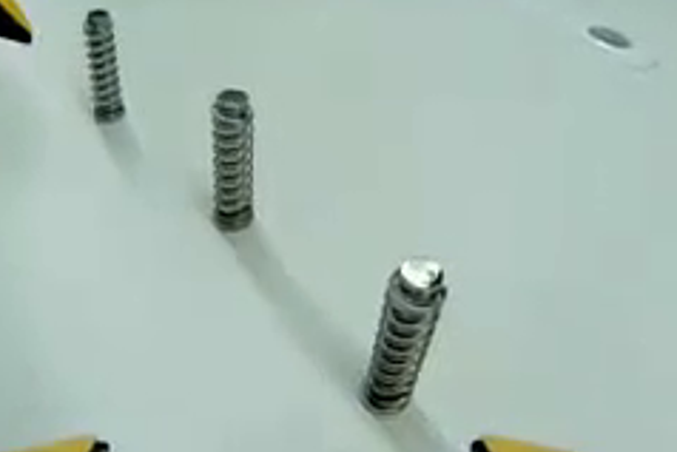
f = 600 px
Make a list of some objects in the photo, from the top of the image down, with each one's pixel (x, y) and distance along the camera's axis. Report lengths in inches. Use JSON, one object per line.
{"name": "metal spring", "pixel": [100, 52], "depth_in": 11.1}
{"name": "metal spring", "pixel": [231, 112], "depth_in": 8.3}
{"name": "metal spring", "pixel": [416, 291], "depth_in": 5.7}

